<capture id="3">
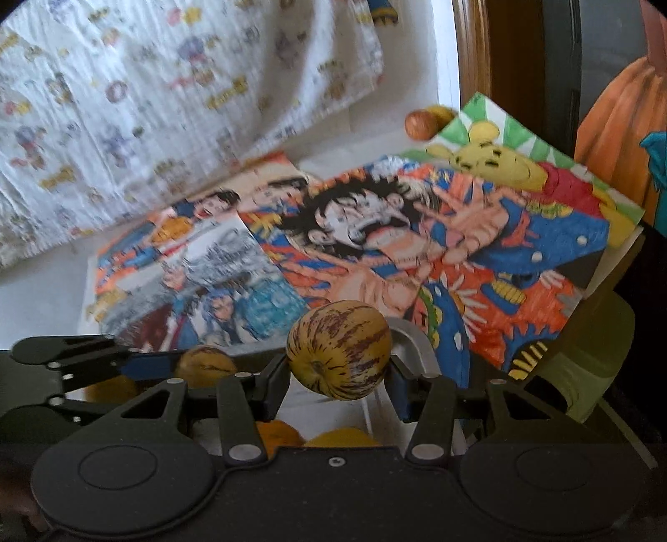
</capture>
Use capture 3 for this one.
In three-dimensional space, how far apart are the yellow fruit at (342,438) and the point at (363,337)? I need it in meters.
Somewhere around 0.063m.
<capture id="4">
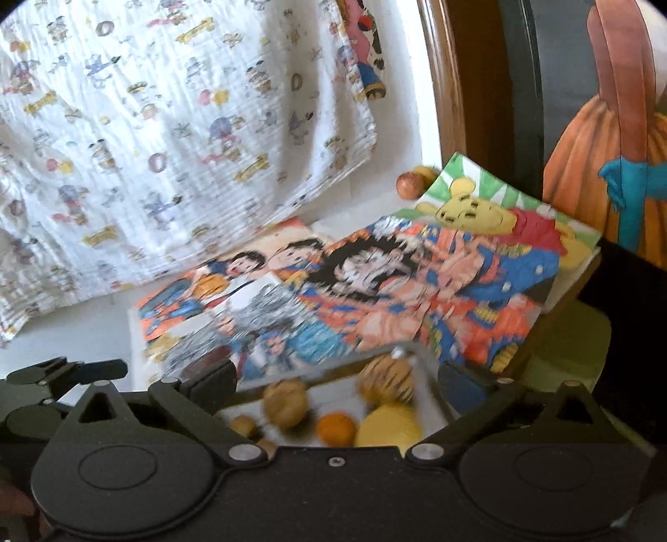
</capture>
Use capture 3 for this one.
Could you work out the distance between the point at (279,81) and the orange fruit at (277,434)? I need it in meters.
Somewhere around 0.480m.
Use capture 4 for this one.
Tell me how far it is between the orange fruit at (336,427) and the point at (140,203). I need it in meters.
It's about 0.470m.
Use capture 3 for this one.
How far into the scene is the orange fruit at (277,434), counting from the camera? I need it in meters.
Somewhere near 0.168m.
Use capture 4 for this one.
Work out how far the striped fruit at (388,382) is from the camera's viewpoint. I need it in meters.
Its depth is about 0.261m.
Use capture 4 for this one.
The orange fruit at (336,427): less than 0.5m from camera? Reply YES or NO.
YES
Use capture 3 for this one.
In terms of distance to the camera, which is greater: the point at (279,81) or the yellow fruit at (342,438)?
The point at (279,81).
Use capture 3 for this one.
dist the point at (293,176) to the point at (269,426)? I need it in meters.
Just about 0.407m.
